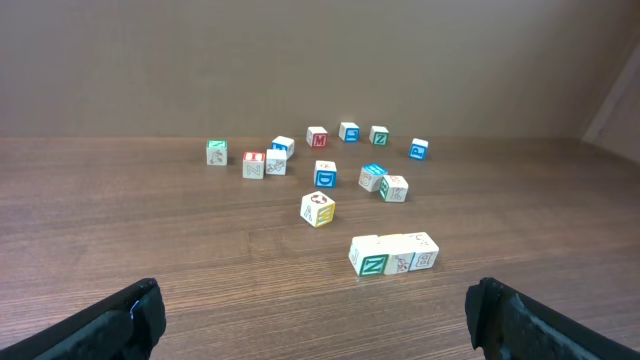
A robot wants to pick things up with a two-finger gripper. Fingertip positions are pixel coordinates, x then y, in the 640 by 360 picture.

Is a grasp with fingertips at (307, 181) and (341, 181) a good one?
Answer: Yes

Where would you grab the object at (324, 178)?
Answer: [[301, 180], [344, 179]]

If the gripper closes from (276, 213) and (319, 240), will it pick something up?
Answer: No

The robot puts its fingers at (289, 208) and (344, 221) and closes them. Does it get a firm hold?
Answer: Yes

